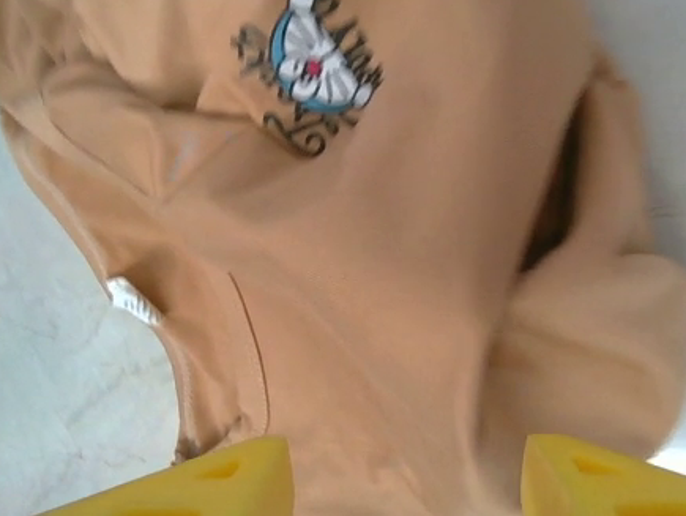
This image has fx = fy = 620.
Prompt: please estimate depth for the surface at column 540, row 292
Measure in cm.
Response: 14.3 cm.

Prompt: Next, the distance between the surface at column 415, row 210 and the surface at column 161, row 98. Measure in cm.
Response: 10.1 cm.

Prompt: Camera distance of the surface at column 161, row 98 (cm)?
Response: 19.9 cm.

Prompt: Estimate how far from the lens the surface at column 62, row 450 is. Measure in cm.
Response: 36.2 cm.

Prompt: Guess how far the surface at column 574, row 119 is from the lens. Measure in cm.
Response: 15.3 cm.

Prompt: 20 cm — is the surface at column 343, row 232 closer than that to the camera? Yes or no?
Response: Yes.

